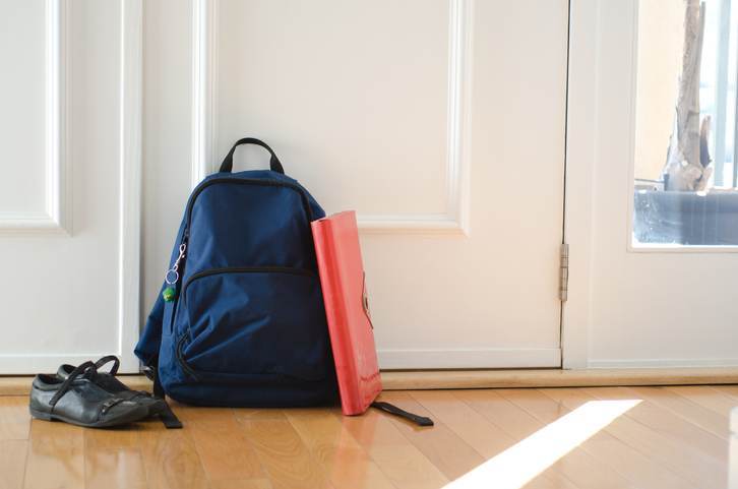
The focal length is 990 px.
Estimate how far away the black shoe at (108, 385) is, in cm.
176.9
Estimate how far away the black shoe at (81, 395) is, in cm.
172.5
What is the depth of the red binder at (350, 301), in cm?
183.4
